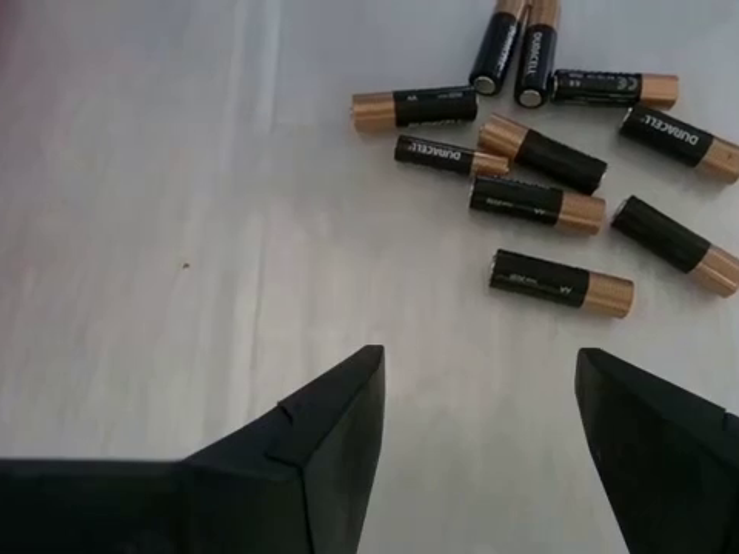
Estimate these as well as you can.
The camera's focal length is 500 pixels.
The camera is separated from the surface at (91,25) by 22.9 cm.
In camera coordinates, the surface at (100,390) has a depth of 17.7 cm.
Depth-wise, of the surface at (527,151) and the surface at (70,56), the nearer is the surface at (527,151).
